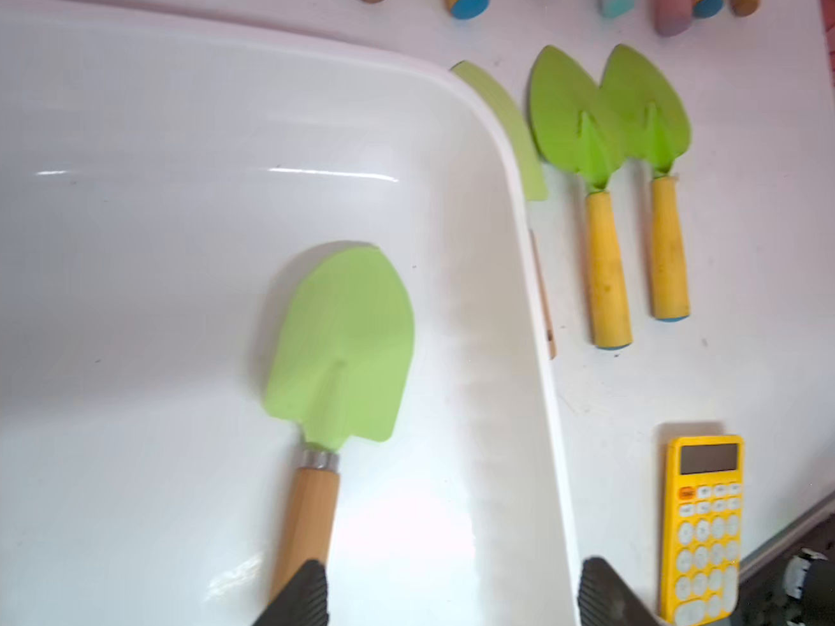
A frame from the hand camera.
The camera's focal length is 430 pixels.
Question: Find the left/right offset of the shovel seen at (333, 378) relative to the tips of the gripper. Report lengths in millimeters.
Answer: 60 mm left

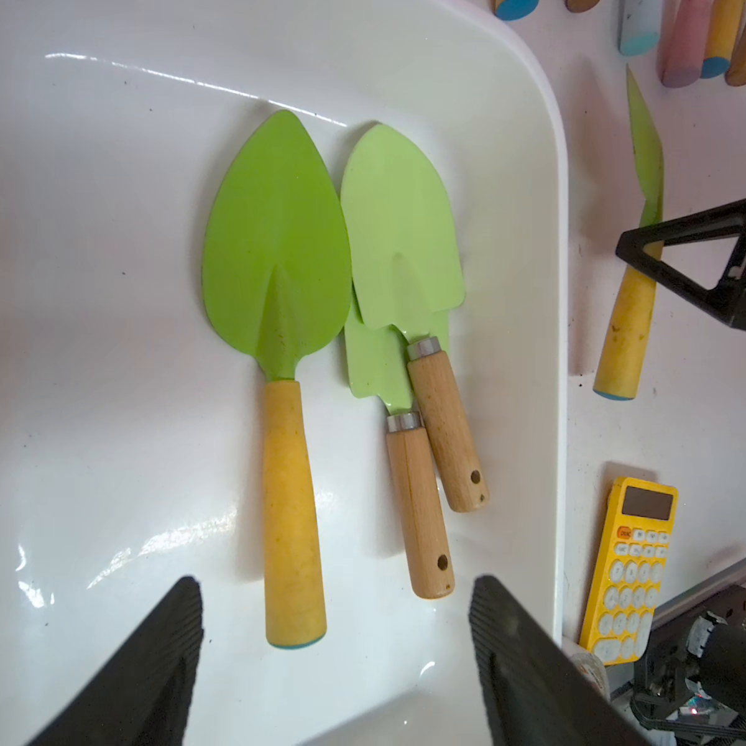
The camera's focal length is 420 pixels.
Question: Find the left/right offset of the yellow-handled shovel seen at (279, 258) relative to the tips of the gripper. Report lengths in millimeters.
Answer: 25 mm left

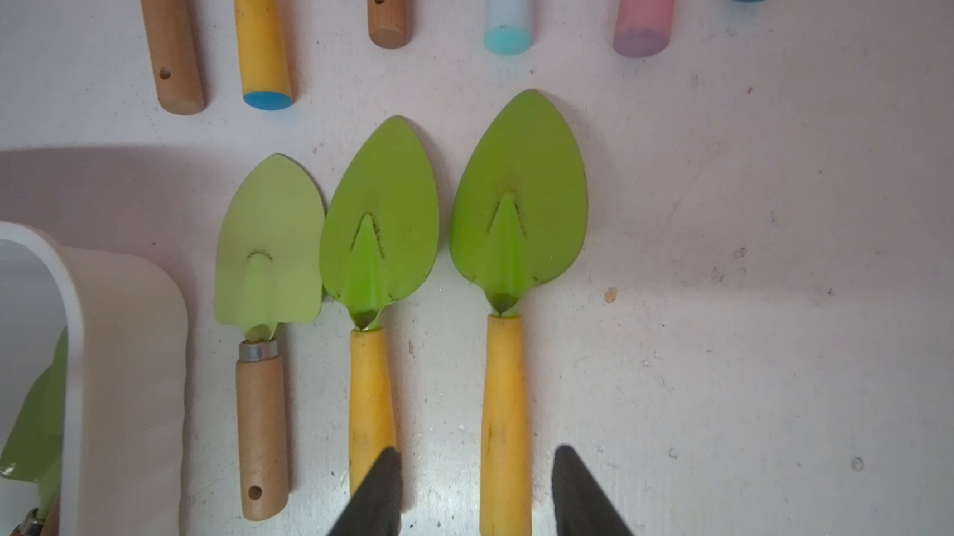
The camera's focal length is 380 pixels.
Question: Find the left/right offset of the yellow-handled shovel seen at (505, 413) relative to the tips of the gripper. Report lengths in millimeters.
Answer: 13 mm right

